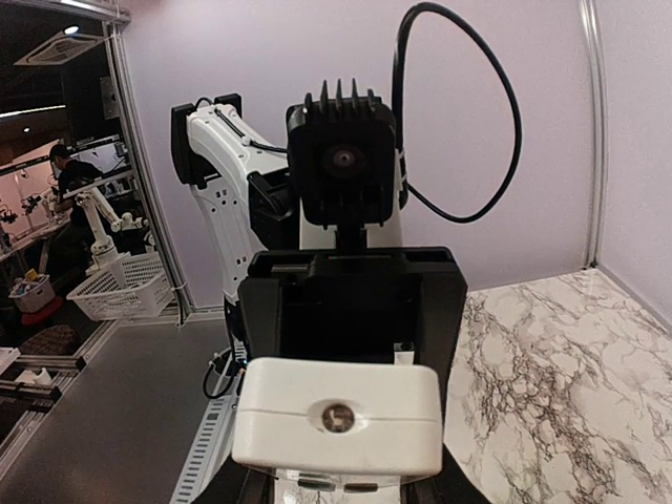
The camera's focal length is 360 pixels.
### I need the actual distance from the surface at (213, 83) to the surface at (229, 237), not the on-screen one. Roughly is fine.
It's about 14in.

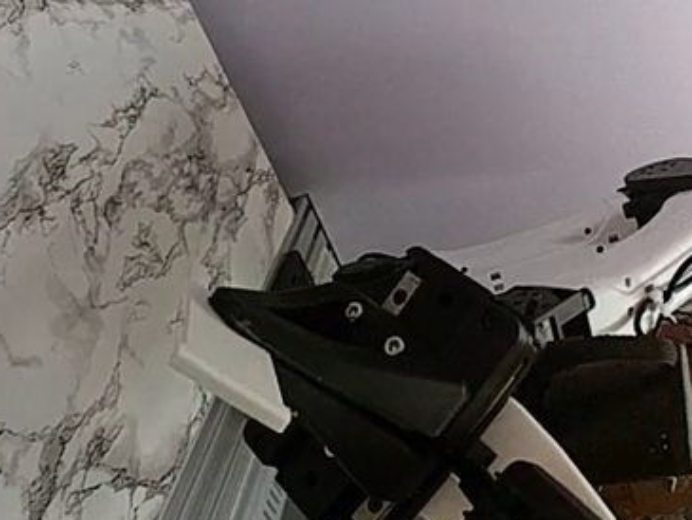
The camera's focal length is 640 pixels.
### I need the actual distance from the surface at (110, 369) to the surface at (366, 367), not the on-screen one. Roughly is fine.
It's about 10in.

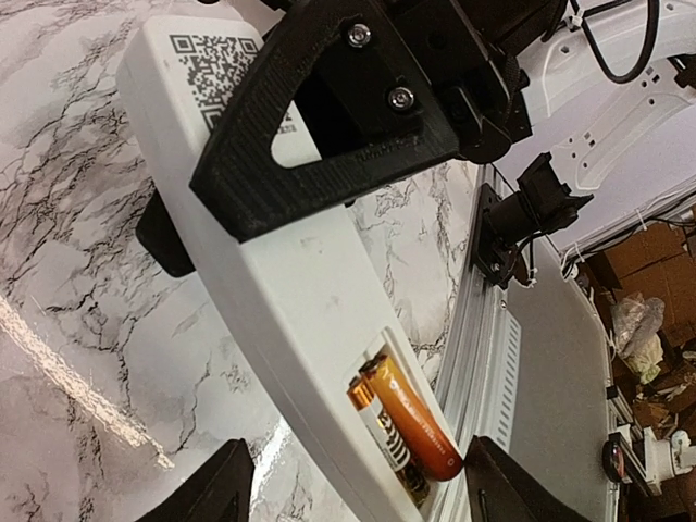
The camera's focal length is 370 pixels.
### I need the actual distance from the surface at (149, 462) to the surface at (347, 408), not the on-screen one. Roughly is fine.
It's about 5in.

